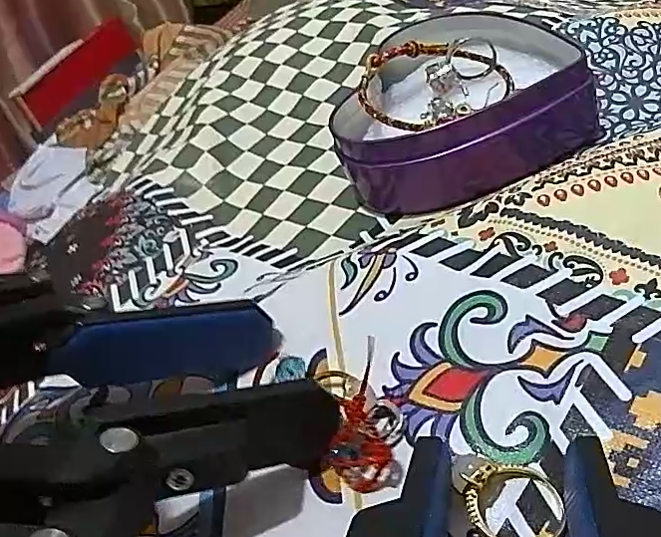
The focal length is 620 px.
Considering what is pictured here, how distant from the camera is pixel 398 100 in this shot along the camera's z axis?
23.8 cm

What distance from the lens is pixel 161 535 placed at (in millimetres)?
125

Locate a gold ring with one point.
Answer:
(517,510)

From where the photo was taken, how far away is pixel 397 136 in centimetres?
22.2

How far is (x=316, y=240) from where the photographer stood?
9.43 inches

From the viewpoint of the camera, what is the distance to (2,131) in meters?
1.607

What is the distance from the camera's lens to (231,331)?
0.505 feet

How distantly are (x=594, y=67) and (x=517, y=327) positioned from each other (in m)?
0.161

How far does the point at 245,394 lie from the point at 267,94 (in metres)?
0.241

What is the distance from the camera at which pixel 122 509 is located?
94mm

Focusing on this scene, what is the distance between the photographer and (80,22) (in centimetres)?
168.1

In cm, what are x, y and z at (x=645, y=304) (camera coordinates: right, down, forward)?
(7.4, 0.8, 13.2)

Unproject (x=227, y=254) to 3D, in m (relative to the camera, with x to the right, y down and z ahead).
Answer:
(-0.043, -0.006, 0.255)

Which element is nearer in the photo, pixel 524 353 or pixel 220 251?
pixel 524 353

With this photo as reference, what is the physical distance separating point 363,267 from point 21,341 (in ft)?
0.314

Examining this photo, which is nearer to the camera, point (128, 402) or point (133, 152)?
point (128, 402)

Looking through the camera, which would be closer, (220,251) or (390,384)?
(390,384)

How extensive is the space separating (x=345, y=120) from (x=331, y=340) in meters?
0.106
